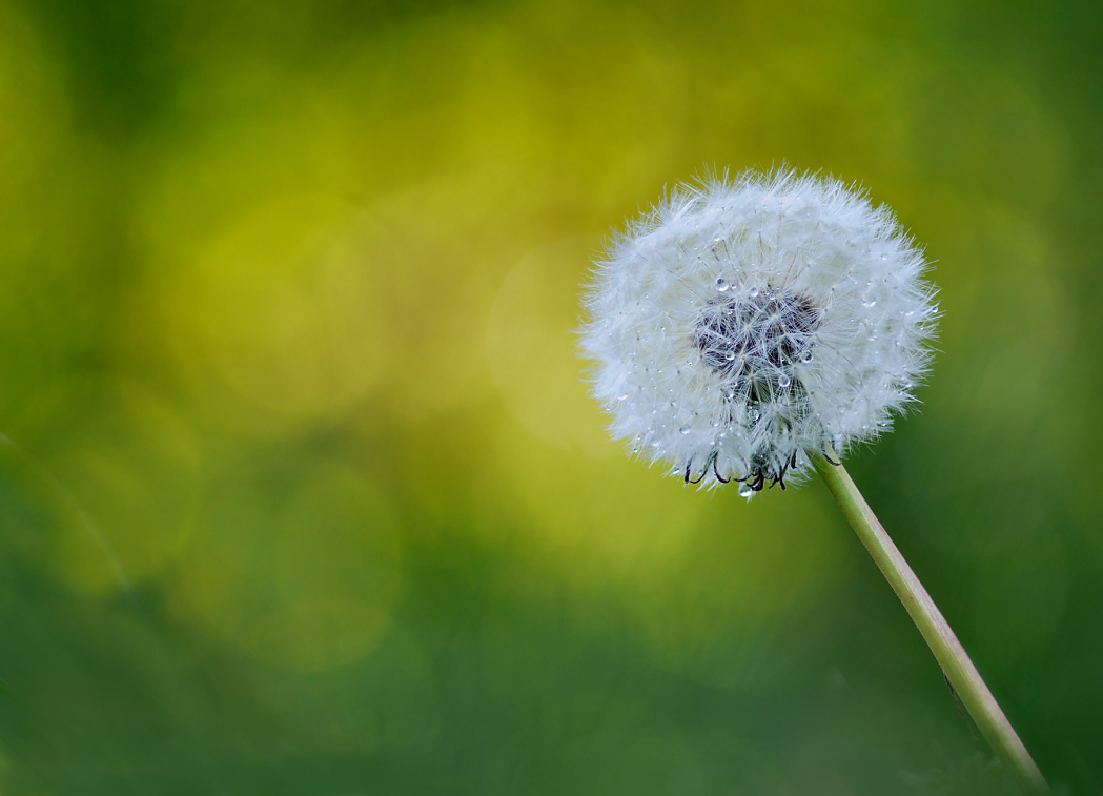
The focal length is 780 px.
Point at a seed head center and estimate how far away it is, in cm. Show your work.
Pixel: (757, 333)
Endpoints: (697, 345), (818, 322)
Size in pixels = √((818 - 697)² + (345 - 322)²) = 123 px
True size ≈ 1.6 cm
Distance from the camera = focal length × true size / size in pixels = 780 × 1.6 / 123 = 10.1 cm
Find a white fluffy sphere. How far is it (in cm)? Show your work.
Pixel: (757, 326)
Endpoints: (594, 376), (922, 273)
Size in pixels = √((922 - 594)² + (376 - 273)²) = 344 px
True size ≈ 4.4 cm
Distance from the camera = focal length × true size / size in pixels = 780 × 4.4 / 344 = 10.0 cm
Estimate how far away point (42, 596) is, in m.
0.09
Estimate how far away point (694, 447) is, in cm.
9.9
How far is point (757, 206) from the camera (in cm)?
10.3
